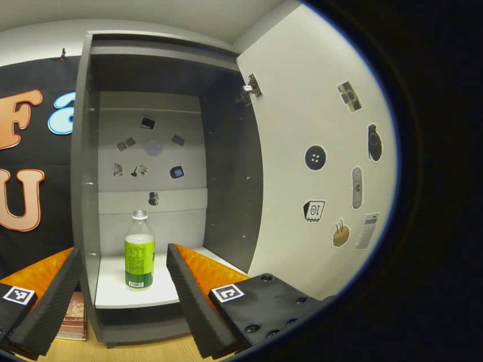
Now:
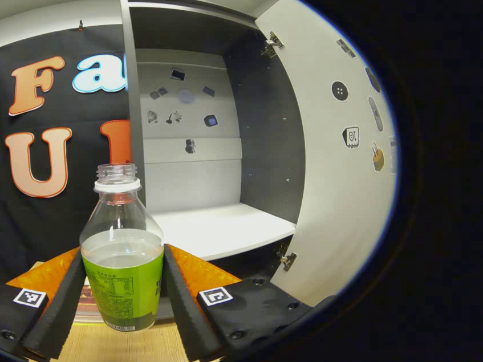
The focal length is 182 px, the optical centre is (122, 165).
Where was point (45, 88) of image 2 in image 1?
[22, 125]
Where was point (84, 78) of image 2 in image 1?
[60, 117]
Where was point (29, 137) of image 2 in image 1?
[5, 175]
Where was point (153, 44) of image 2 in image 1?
[126, 86]
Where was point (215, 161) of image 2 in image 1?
[178, 212]
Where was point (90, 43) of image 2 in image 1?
[69, 77]
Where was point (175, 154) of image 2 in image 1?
[138, 206]
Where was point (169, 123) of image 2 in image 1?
[133, 176]
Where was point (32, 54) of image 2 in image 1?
[13, 84]
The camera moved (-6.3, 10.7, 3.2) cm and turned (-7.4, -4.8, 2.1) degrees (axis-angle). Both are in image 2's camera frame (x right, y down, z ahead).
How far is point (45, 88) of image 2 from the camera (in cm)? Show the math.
In image 1: (22, 125)
Lens distortion: too large to triangulate
Estimated depth ≈ 73.6 cm
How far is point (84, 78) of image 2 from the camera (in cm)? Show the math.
In image 1: (60, 117)
Lens distortion: too large to triangulate
Estimated depth ≈ 74.0 cm
